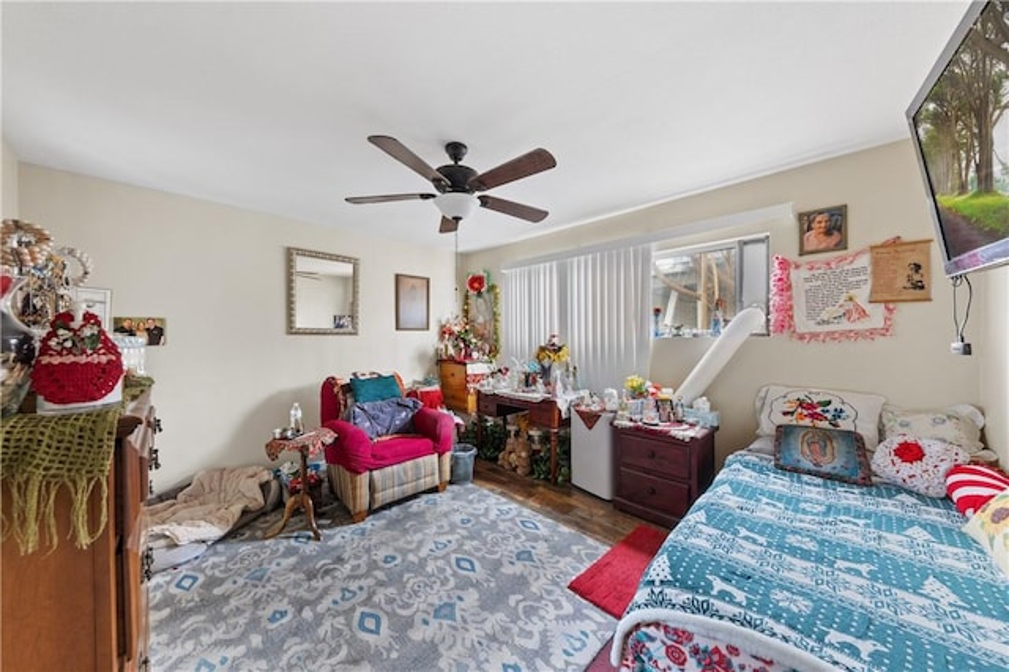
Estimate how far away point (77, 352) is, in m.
0.815
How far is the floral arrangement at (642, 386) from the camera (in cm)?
299.3
